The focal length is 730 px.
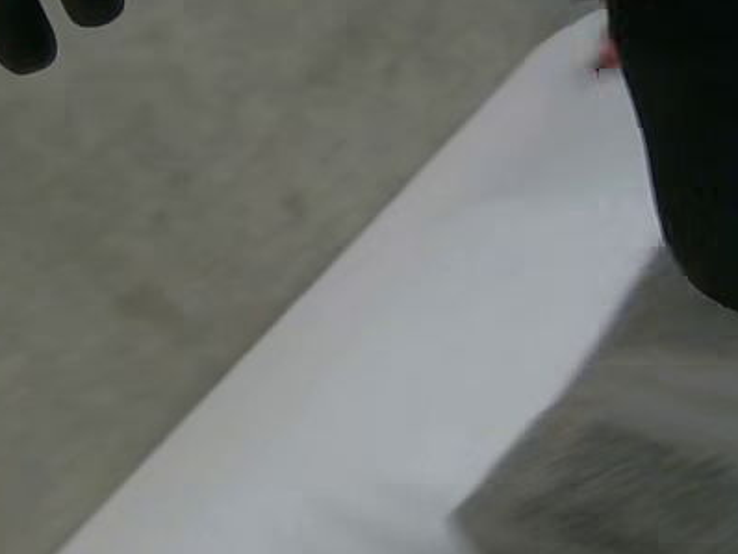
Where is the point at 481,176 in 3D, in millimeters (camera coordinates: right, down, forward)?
(100, -91, 666)

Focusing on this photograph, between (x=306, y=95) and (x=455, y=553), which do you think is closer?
(x=455, y=553)

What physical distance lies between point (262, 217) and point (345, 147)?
0.418ft

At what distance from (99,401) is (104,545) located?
12.9cm

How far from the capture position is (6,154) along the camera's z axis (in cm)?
59.7

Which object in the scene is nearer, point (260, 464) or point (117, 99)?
point (260, 464)

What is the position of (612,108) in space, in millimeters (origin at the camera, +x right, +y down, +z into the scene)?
(193, -135, 589)

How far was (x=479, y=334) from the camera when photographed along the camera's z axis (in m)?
0.44

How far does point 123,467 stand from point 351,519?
34.1 centimetres

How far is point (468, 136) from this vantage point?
809 millimetres

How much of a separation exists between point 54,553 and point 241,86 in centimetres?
46.1

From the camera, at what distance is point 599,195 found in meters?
0.48

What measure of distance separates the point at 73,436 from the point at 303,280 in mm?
262

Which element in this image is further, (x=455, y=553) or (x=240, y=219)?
(x=240, y=219)

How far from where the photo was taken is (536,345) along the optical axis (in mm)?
394

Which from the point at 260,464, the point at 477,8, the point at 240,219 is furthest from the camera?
the point at 477,8

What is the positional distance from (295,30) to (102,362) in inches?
15.41

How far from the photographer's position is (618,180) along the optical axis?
0.48 meters

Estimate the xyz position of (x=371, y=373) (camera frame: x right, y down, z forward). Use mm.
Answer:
(1, 63, 490)

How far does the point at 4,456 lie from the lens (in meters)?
0.59

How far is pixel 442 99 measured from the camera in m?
0.85

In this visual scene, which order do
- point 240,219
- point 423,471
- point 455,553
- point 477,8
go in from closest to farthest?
point 455,553 → point 423,471 → point 240,219 → point 477,8

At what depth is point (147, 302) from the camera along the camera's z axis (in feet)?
2.16
